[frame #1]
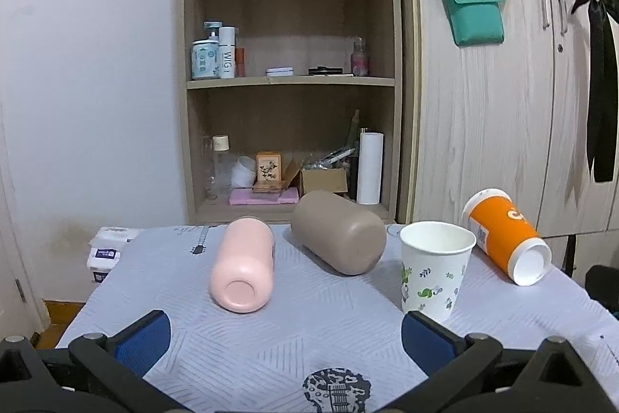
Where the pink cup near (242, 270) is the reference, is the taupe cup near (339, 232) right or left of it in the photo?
right

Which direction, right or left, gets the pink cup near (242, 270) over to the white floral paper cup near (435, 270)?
right

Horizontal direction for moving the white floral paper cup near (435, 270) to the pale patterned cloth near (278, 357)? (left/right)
left

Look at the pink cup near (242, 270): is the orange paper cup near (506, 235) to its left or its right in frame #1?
right

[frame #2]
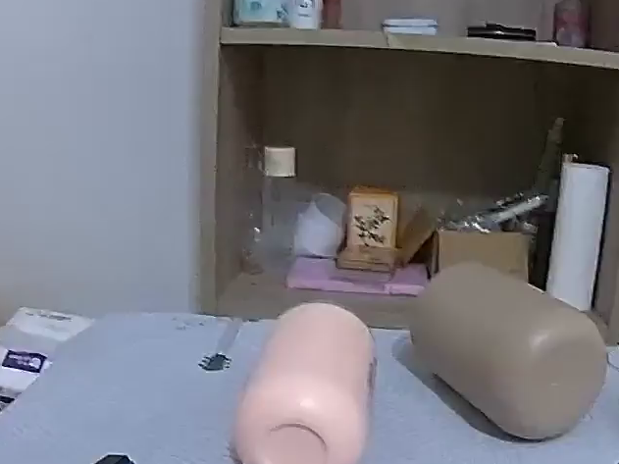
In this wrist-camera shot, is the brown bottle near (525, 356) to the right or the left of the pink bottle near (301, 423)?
right

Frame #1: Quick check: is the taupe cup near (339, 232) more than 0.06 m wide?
yes

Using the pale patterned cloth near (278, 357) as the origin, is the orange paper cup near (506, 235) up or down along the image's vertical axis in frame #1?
up

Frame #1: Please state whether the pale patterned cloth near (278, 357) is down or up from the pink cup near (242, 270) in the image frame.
down

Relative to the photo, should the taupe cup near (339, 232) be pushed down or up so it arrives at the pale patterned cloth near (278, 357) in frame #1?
down

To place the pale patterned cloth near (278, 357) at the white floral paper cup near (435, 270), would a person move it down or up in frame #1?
up

